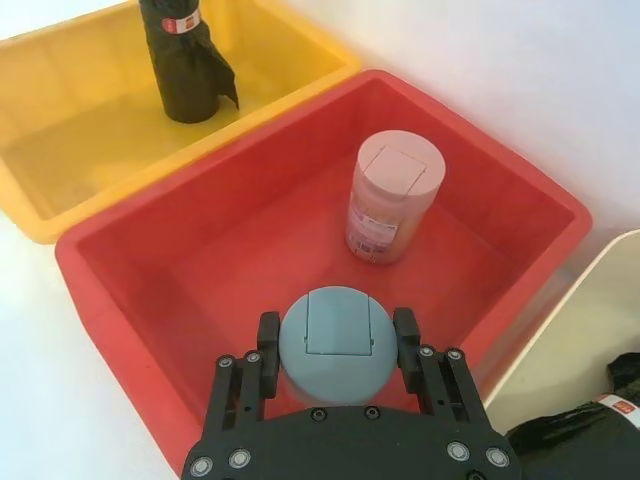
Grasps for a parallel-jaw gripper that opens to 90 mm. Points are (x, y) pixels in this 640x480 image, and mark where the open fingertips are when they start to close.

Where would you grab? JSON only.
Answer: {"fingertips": [[335, 178], [445, 213]]}

